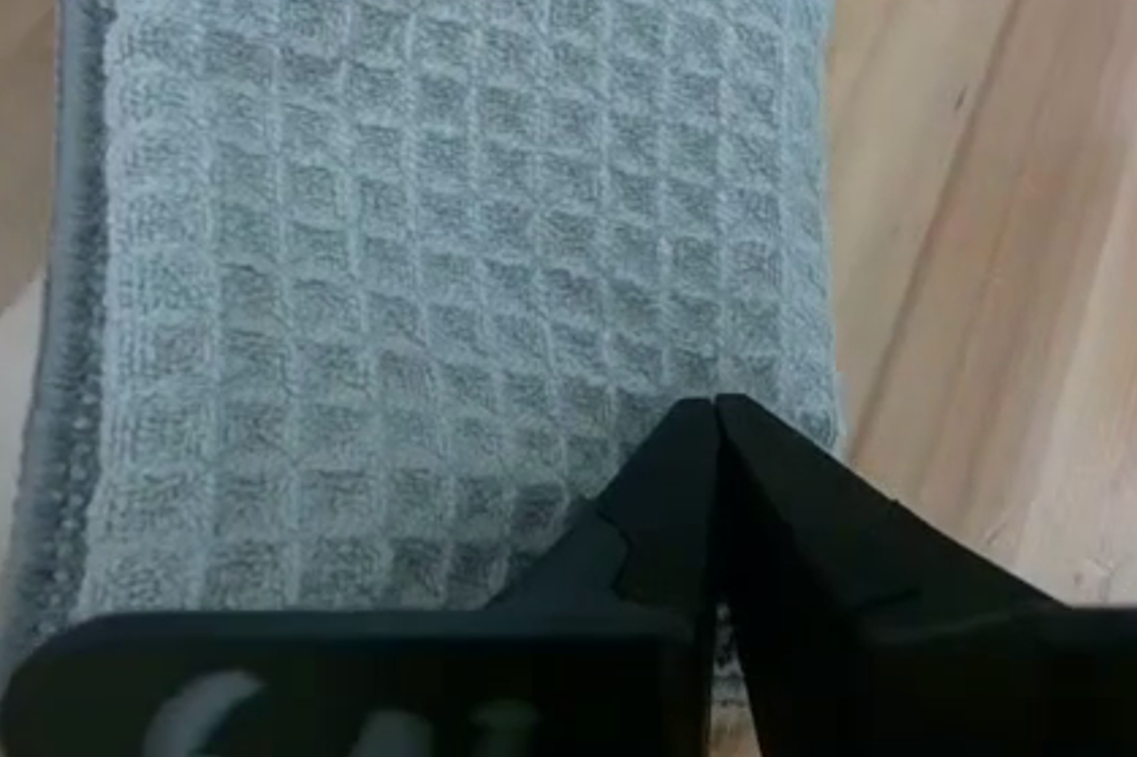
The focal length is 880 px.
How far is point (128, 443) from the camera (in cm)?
8.6
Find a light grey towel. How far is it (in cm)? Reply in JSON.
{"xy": [451, 242], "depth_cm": 10.2}
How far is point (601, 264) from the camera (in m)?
0.108
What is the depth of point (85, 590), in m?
0.084
